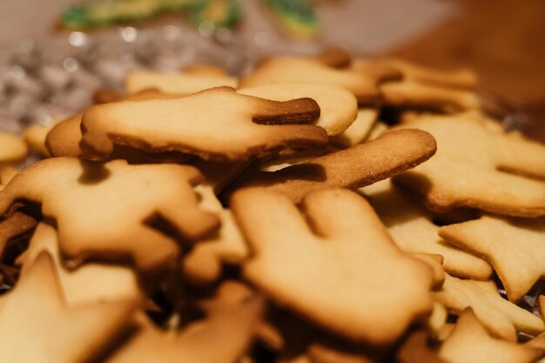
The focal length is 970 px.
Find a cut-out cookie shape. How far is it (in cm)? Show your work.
Pixel: (204, 125)
Opposite edges: (82, 127), (322, 129)
Size in the image = √((322 - 82)² + (129 - 127)²) = 240 px
Actual size ≈ 6.5 cm
Distance = focal length × actual size / size in the image = 970 × 6.5 / 240 = 26.3 cm
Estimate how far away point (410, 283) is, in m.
0.243
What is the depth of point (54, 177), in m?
0.270
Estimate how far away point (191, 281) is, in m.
0.239
